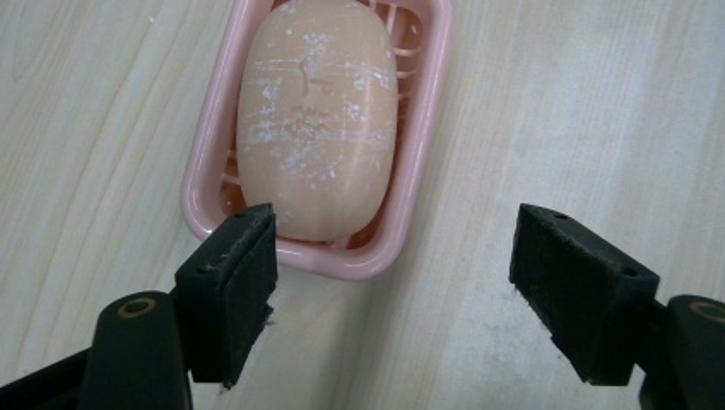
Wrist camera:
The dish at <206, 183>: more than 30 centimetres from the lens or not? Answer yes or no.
no
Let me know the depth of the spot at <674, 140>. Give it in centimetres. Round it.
16 centimetres
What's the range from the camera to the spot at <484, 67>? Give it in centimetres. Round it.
17 centimetres
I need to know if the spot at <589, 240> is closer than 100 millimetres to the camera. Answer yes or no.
yes
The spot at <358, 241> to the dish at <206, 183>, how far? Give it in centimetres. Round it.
6 centimetres
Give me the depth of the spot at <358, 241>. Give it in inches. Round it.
6 inches
